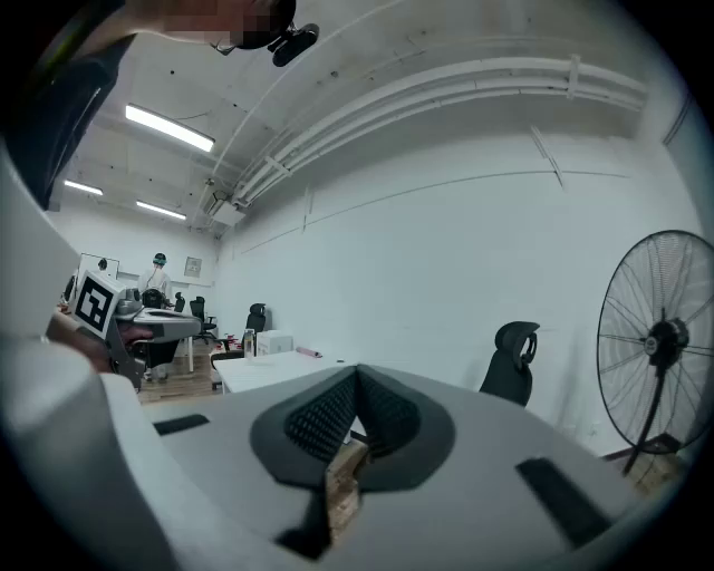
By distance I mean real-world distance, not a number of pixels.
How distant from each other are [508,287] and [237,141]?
3712 millimetres

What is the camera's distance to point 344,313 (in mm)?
1428

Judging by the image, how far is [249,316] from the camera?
209.1cm

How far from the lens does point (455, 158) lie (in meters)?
1.077

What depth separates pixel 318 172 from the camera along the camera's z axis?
6.672ft

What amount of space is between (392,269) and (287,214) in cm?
181.6

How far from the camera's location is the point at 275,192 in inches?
104.95

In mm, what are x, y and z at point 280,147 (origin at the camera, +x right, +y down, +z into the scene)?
(-1004, -1802, 1821)

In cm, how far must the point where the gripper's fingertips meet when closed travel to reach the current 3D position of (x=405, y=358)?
115.7

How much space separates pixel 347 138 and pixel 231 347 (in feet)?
9.884

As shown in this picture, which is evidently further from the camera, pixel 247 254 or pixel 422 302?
pixel 247 254

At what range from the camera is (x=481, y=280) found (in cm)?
90.6

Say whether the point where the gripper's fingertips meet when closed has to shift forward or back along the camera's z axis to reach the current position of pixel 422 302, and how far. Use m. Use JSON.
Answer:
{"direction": "forward", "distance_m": 0.987}

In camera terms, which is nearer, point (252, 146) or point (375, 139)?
point (375, 139)

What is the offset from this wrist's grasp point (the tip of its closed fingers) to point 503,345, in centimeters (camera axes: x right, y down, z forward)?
(69.0, 24.6, 48.0)

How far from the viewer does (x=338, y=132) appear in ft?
4.054

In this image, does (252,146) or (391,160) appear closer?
(391,160)

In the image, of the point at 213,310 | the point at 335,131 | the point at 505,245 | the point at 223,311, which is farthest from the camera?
the point at 213,310

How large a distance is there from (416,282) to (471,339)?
519 millimetres

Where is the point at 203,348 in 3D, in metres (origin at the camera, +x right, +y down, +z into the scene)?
(-3.306, 1.508, 2.780)

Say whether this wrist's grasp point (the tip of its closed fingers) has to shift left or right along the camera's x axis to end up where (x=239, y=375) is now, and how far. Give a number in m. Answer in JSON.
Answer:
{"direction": "left", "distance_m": 0.636}

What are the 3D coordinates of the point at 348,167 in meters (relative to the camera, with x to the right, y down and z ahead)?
(-0.066, -1.302, 1.731)

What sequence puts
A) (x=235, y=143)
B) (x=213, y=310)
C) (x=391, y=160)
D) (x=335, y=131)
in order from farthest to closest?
(x=213, y=310) → (x=235, y=143) → (x=391, y=160) → (x=335, y=131)

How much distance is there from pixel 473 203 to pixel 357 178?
1160 mm

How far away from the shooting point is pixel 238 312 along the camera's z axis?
275.1 cm

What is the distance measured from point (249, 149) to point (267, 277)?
2.165 metres

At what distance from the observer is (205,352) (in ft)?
8.411
